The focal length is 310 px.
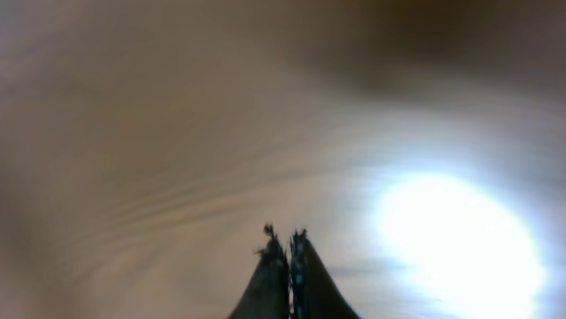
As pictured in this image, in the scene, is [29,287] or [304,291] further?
[29,287]

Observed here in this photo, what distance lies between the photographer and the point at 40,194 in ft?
0.913

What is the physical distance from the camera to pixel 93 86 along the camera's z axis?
20.5 centimetres

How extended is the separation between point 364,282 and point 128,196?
0.573 feet

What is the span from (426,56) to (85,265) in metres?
0.328

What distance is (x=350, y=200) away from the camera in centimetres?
15.9

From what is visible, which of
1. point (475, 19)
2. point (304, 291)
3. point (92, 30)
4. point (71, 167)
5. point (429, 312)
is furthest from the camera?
point (71, 167)

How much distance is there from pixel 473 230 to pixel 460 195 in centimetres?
1.9

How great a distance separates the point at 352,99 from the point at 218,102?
0.242ft

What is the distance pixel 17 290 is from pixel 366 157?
0.458 meters

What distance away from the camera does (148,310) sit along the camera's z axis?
0.899ft

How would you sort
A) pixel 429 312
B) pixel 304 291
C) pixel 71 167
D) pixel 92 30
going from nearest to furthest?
pixel 304 291 → pixel 429 312 → pixel 92 30 → pixel 71 167

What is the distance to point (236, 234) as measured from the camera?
7.84 inches

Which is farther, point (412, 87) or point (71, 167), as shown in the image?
point (71, 167)

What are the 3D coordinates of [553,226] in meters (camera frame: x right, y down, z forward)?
(0.111, 0.028, 0.127)

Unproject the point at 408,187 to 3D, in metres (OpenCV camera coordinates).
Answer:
(0.059, 0.013, 0.144)

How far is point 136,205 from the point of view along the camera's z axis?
229 millimetres

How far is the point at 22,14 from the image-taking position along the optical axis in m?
0.208

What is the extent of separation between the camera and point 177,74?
17.4 centimetres

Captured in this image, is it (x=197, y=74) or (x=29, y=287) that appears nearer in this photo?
(x=197, y=74)

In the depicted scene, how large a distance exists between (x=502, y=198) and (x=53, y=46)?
0.905 ft

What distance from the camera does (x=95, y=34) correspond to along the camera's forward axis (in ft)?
0.618

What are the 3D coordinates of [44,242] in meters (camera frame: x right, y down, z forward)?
(-0.239, 0.083, 0.307)
